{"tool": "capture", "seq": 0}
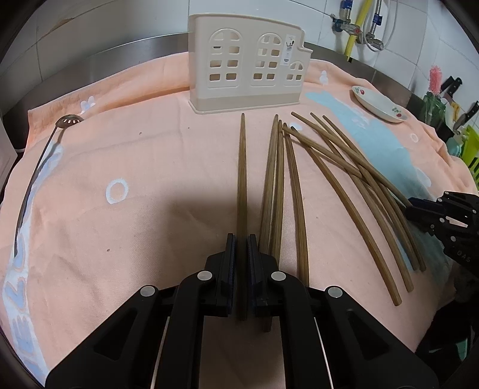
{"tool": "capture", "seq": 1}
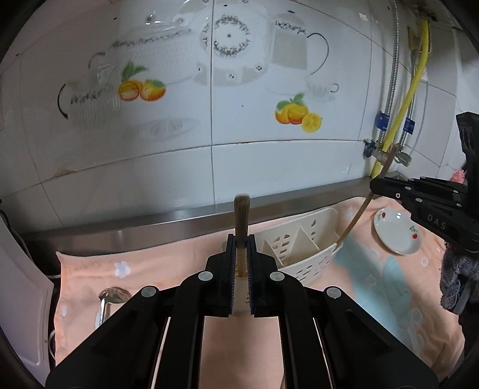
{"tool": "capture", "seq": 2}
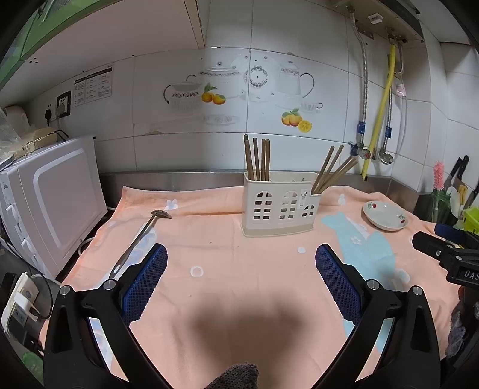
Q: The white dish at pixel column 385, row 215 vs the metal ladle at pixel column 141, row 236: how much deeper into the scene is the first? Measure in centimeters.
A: The additional distance from the camera to the white dish at pixel column 385, row 215, beyond the metal ladle at pixel column 141, row 236, is 13.5cm.
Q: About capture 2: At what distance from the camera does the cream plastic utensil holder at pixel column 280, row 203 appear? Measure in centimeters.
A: Along the camera's viewing axis, the cream plastic utensil holder at pixel column 280, row 203 is 40.4cm out.
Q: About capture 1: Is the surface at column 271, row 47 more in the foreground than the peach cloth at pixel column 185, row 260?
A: yes
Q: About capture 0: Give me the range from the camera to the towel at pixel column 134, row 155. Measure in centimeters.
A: Measured from the camera, the towel at pixel column 134, row 155 is 16.9cm away.
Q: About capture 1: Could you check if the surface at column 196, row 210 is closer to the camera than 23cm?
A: no
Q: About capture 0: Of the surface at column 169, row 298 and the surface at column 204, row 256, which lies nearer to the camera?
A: Checking the surface at column 169, row 298 against the surface at column 204, row 256, the one with less depth is the surface at column 169, row 298.
